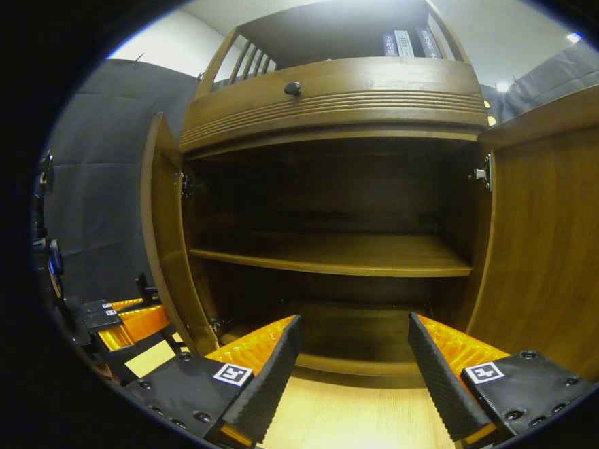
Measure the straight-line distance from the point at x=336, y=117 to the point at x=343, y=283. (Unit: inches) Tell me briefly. About 22.5 inches apart.
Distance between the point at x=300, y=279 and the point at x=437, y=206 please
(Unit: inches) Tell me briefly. Around 20.5 inches, point to point.
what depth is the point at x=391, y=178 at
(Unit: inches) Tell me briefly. 22.3 inches, roughly.
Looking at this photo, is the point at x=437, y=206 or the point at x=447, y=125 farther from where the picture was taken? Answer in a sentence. The point at x=437, y=206 is the more distant one.
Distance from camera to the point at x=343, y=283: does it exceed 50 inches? No
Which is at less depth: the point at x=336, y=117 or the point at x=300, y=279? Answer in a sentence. It's the point at x=336, y=117.
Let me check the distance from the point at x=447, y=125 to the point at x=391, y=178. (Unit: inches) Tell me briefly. Approximately 13.9 inches.
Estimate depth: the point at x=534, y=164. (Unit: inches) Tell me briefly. 4.1 inches from the camera.
